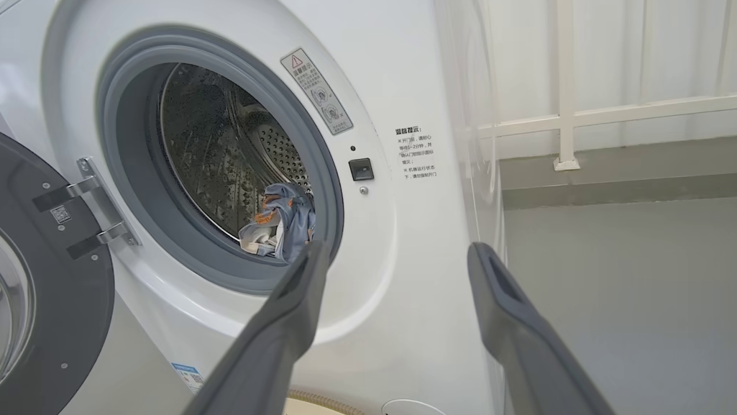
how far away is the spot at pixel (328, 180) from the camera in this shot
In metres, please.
0.355 metres

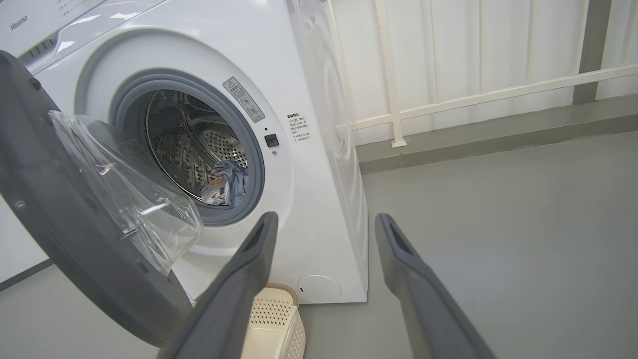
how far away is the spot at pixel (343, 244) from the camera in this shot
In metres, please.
0.494 metres

